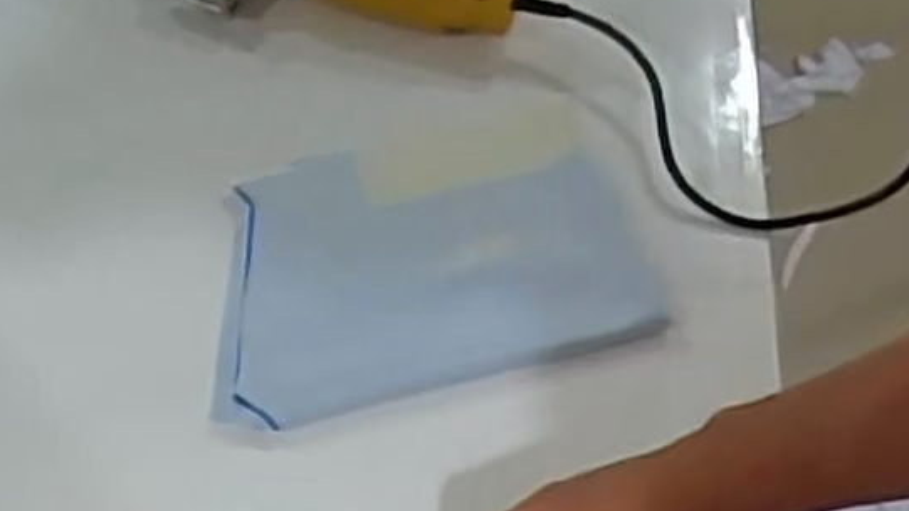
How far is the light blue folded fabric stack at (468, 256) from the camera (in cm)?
73.1
